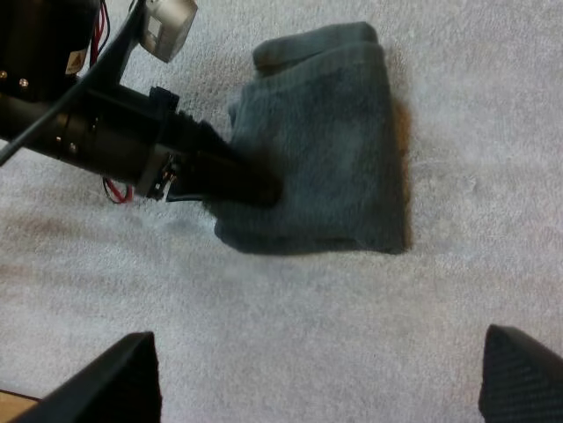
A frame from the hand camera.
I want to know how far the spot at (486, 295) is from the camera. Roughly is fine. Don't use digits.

Thirty centimetres.

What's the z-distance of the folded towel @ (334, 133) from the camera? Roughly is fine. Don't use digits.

Thirty-four centimetres.

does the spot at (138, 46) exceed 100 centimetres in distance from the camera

No.

